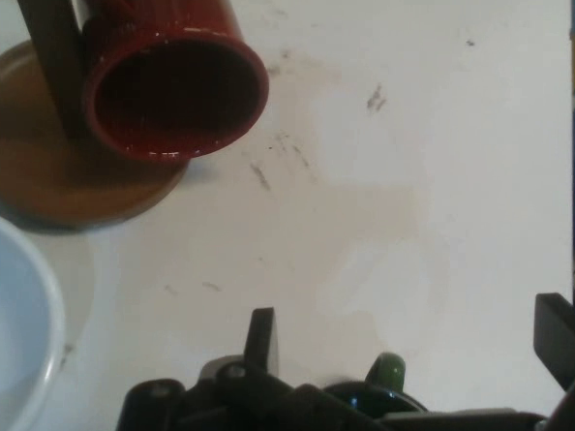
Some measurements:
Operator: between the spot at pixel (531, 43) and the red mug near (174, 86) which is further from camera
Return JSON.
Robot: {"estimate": "spot at pixel (531, 43)"}
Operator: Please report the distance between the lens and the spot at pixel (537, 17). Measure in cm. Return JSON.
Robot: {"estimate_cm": 50.4}
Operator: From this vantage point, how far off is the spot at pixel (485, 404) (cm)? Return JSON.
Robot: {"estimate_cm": 35.4}
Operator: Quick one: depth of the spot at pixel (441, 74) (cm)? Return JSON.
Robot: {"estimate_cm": 46.5}
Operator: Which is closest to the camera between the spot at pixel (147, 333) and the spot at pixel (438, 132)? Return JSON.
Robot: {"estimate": "spot at pixel (147, 333)"}
